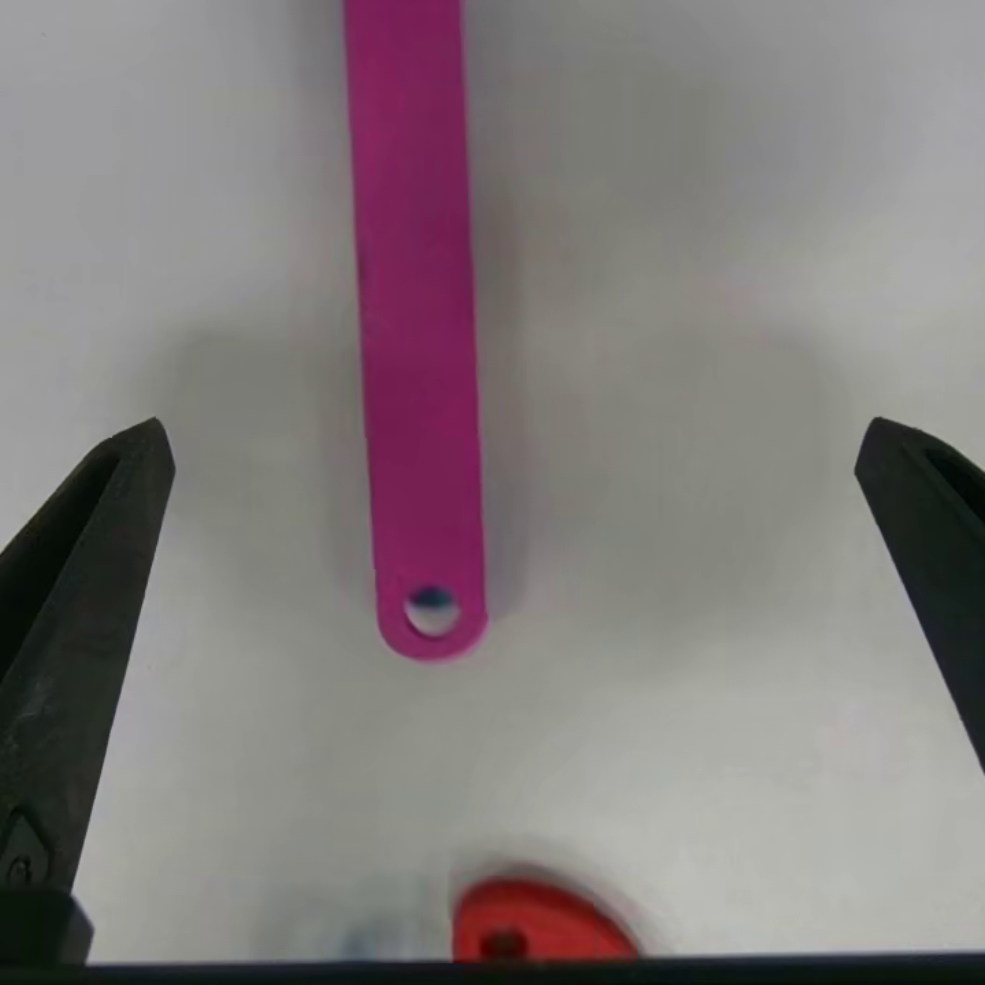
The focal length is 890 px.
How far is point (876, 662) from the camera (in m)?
0.170
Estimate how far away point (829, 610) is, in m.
0.169
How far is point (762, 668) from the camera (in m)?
0.170
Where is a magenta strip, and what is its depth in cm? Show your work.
Location: (415, 330)
Opposite edges: (360, 332), (476, 327)
Size in the image = √((476 − 360)² + (332 − 327)²) = 116 px
Real size ≈ 2.0 cm
Depth = focal length × real size / size in the image = 890 × 2.0 / 116 = 15.3 cm
